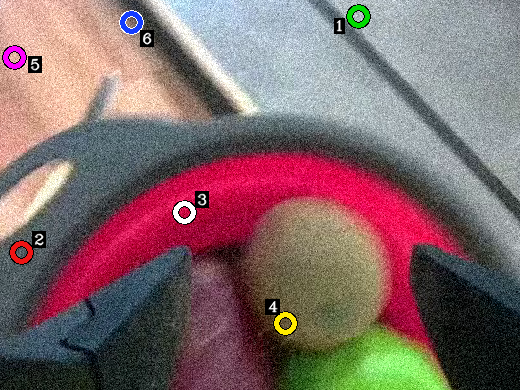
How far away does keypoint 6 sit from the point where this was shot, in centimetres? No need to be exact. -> 44
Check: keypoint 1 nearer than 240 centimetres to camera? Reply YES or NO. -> YES.
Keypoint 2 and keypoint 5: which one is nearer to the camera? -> keypoint 2
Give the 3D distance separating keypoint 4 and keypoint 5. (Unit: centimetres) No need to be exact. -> 39
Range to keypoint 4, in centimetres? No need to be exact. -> 14
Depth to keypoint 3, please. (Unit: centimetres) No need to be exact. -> 16
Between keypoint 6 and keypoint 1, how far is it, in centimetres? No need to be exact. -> 160
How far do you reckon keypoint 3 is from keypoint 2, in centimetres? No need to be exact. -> 6
